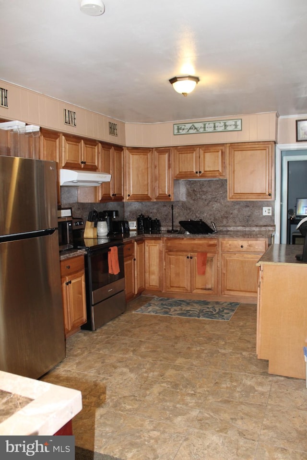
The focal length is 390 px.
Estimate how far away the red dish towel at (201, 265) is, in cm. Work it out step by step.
Endpoints: (201, 252), (201, 275)
Real span ~ 29.6 cm
Span in pixels = 275 - 252 = 23 px
Distance = focal length * real span / span in pixels = 390 * 29.6 / 23 = 501.9 cm
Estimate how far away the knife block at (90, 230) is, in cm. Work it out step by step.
Endpoints: (90, 221), (90, 238)
Real span ~ 21.1 cm
Span in pixels = 238 - 221 = 17 px
Distance = focal length * real span / span in pixels = 390 * 21.1 / 17 = 484.1 cm
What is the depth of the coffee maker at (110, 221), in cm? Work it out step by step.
Endpoints: (110, 210), (110, 234)
Real span ~ 33.1 cm
Span in pixels = 234 - 210 = 24 px
Distance = focal length * real span / span in pixels = 390 * 33.1 / 24 = 537.9 cm
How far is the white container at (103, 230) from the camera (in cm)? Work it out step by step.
Endpoints: (102, 221), (102, 237)
Real span ~ 20.7 cm
Span in pixels = 237 - 221 = 16 px
Distance = focal length * real span / span in pixels = 390 * 20.7 / 16 = 504.6 cm
